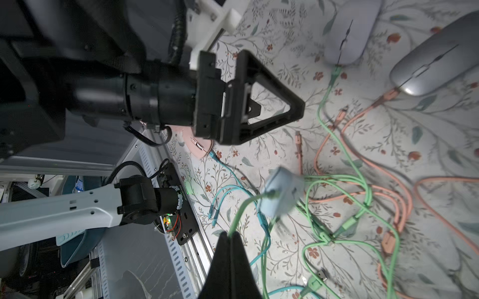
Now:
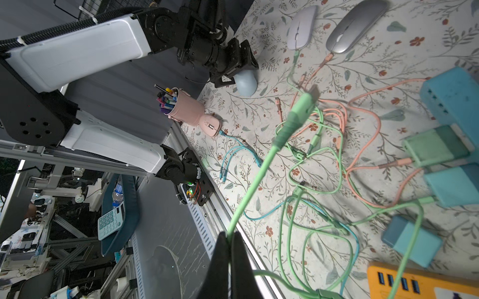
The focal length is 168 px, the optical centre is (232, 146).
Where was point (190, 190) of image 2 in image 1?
[168, 218]
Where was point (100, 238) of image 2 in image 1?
[59, 244]
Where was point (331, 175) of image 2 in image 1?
[366, 279]
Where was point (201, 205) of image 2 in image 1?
[181, 245]
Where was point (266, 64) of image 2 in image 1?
[286, 72]
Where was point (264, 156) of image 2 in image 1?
[269, 211]
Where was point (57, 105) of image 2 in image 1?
moved
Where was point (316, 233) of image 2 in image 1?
out of view
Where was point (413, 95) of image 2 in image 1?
out of view
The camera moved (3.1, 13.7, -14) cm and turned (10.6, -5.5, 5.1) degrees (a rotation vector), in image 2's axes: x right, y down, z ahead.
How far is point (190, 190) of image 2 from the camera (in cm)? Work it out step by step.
In image 1: (168, 218)
Lens distortion: small, but non-square pixels can throw off triangulation
Estimated depth ≈ 55.1 cm
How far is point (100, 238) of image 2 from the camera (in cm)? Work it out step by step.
In image 1: (59, 244)
Lens distortion: small, but non-square pixels can throw off triangulation
Estimated depth ≈ 77.3 cm
